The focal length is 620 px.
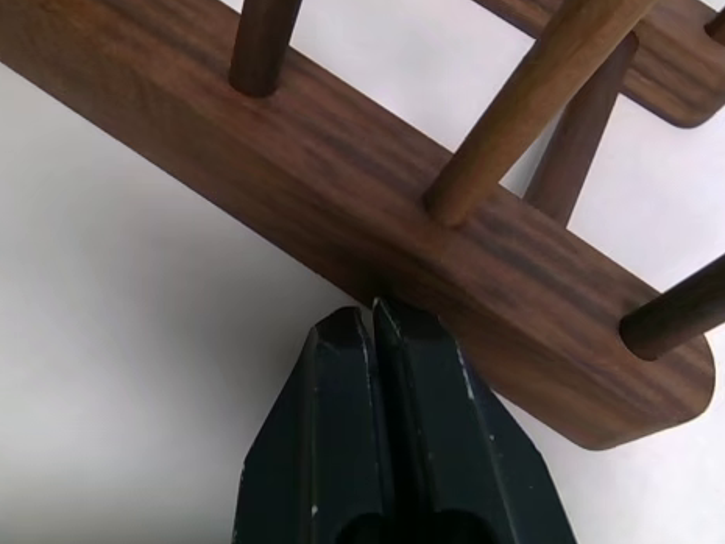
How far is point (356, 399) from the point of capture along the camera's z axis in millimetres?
68

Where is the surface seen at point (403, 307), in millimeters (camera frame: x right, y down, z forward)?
(6, 5, 91)

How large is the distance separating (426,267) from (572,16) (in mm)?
38

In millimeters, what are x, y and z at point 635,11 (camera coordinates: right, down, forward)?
(29, -27, 68)

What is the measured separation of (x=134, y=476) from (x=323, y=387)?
0.117ft

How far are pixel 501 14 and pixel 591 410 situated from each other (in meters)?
0.11

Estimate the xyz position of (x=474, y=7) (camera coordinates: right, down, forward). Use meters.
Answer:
(0.029, -0.069, 0.164)

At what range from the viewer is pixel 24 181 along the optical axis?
0.10 metres

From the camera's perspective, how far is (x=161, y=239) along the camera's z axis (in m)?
0.10

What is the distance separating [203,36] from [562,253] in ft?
0.22

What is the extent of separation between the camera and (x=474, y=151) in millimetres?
86

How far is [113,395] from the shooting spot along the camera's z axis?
8.9 centimetres

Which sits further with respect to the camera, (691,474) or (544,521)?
(691,474)

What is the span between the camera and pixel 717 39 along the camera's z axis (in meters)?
0.16

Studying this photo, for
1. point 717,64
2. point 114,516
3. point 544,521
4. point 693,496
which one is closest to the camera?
point 544,521

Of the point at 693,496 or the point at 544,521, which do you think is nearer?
the point at 544,521

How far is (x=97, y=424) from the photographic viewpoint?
3.39 inches

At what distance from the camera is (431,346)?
77 millimetres

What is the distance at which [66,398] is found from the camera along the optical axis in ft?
0.28

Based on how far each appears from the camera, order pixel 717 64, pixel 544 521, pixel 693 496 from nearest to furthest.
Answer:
pixel 544 521 < pixel 693 496 < pixel 717 64

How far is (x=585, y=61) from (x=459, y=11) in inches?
3.89
